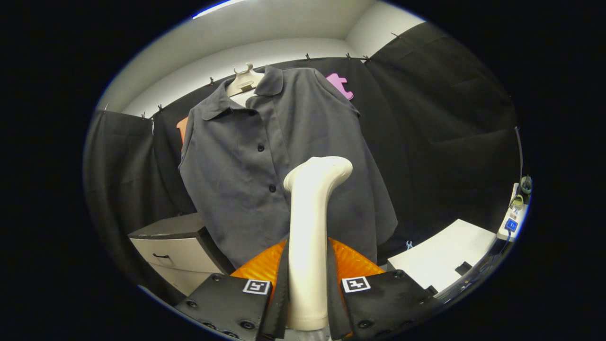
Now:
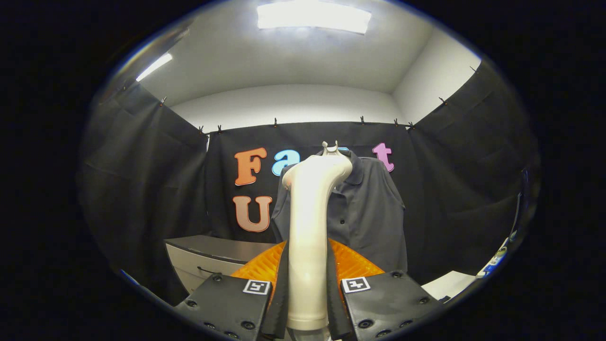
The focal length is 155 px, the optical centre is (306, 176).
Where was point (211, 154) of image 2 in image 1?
[157, 134]
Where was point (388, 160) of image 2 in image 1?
[345, 89]
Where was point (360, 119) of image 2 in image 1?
[305, 56]
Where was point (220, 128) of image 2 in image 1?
[161, 106]
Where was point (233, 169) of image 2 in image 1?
[177, 140]
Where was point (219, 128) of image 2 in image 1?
[160, 107]
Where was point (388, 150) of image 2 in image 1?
[342, 80]
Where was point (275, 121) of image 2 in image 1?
[211, 80]
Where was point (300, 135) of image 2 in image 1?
hidden
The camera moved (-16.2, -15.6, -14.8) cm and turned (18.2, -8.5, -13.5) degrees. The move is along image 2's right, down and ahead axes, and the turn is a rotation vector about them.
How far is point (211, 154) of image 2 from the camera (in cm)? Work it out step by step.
Same point in image 1: (157, 134)
Lens distortion: too large to triangulate
Depth by eye ≈ 127.7 cm
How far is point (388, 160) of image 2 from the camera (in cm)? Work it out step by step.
Same point in image 1: (345, 89)
Lens distortion: too large to triangulate
Depth by eye ≈ 127.1 cm
